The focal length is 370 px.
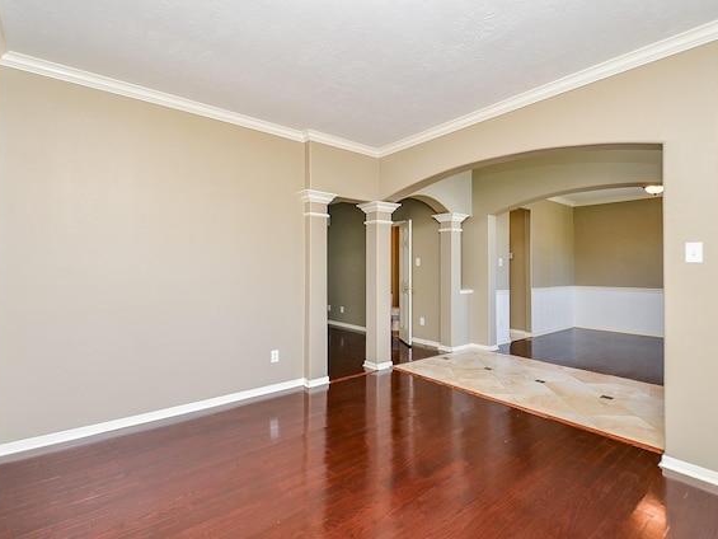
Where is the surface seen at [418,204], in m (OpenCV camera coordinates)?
(1.02, -1.11, 6.34)

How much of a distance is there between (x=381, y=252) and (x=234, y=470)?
2.99m

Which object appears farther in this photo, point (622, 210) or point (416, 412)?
point (622, 210)

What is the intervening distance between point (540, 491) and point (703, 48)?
2939 millimetres

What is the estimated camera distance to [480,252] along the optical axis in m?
5.88

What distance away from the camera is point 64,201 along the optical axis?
2935mm

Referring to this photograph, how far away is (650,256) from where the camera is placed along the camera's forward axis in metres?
7.11

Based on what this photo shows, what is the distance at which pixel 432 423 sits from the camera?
3187mm

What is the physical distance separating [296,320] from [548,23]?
11.1 ft

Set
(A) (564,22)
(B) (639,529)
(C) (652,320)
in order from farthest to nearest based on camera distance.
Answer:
(C) (652,320) → (A) (564,22) → (B) (639,529)

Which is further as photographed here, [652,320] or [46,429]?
[652,320]

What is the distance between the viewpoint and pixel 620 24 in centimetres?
224

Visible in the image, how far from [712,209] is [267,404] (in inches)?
149

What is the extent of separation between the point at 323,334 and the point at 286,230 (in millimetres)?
1245

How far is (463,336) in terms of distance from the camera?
232 inches

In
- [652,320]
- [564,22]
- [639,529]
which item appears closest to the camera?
[639,529]

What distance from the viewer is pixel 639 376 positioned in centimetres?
440

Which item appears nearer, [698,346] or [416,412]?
[698,346]

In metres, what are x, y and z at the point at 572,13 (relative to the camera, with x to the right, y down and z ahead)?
(1.25, -1.49, 2.14)

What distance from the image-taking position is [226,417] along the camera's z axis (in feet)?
11.1

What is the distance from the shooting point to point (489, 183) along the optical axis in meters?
5.78

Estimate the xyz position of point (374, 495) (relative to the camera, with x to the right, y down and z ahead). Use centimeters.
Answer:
(9, 132, 220)

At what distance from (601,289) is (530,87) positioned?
6317mm
